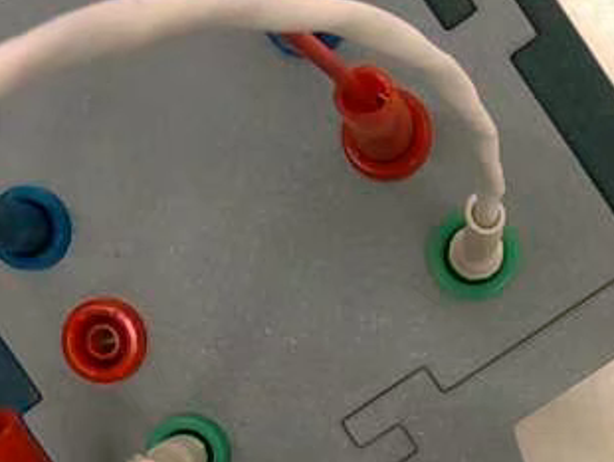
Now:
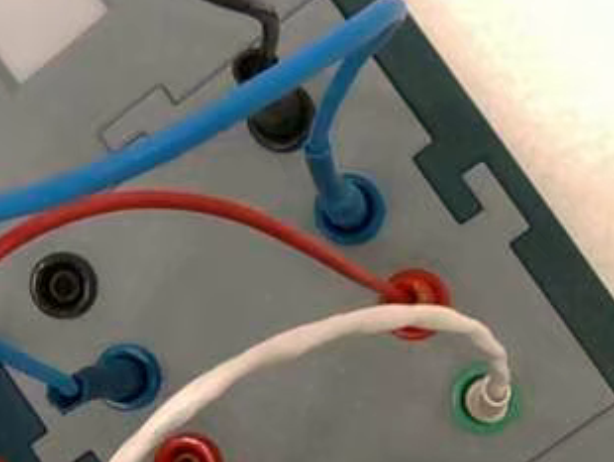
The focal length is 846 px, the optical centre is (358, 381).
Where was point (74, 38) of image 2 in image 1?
out of view
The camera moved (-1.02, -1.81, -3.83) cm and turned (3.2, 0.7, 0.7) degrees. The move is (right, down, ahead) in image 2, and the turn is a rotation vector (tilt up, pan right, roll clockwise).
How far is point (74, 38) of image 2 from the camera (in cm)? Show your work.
In image 1: out of view, so can't triangulate
Estimated depth ≈ 17.3 cm
